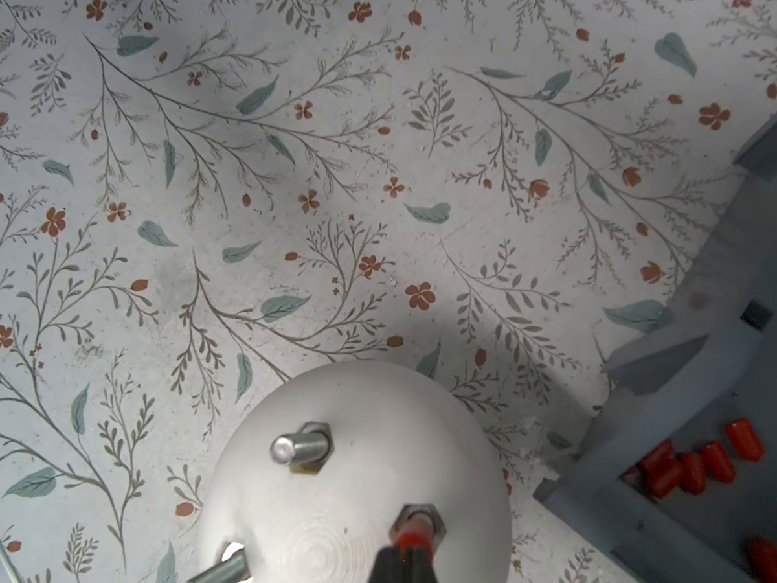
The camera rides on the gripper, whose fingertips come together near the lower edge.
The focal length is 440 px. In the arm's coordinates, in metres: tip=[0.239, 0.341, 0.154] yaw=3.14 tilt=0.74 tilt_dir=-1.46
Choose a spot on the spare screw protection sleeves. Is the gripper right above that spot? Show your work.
Spare screw protection sleeves: at (692, 473)
Spot straight below the gripper: (437, 506)
Error right in the picture ≈ 0.124 m
Error up in the picture ≈ 0.016 m
Picture right, in the arm's axes = (cos(yaw), sin(yaw)) = (cos(3.14), sin(3.14)) = (-1.000, 0.002)
Picture up, in the arm's axes = (-sin(yaw), cos(yaw)) = (-0.002, -1.000)
Move = error right × picture right + error up × picture up = 0.124 × (-1.000, 0.002) + 0.016 × (-0.002, -1.000) = (-0.124, -0.016) m
New position = tip + move = (0.239, 0.341) + (-0.124, -0.016) = (0.115, 0.325) m
Length of the move = √((-0.124)² + (-0.016)²) = 0.125 m
Lined up (within 0.02 m)? 0.125 ≥ 0.02, so no
